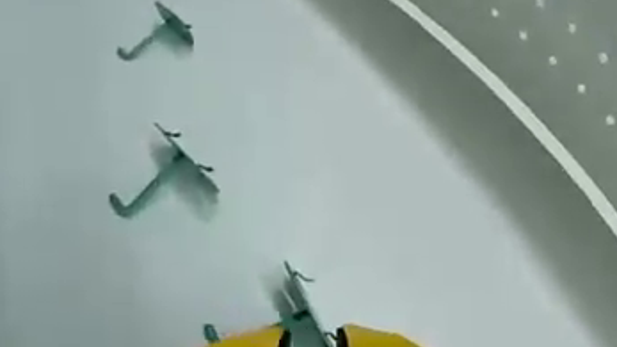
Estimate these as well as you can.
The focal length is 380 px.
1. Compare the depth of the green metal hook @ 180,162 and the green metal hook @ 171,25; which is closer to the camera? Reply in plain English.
Of the green metal hook @ 180,162 and the green metal hook @ 171,25, the camera is closer to the green metal hook @ 180,162.
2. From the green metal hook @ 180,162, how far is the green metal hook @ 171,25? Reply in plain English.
The estimated distance from the green metal hook @ 171,25 to the green metal hook @ 180,162 is 11 centimetres.
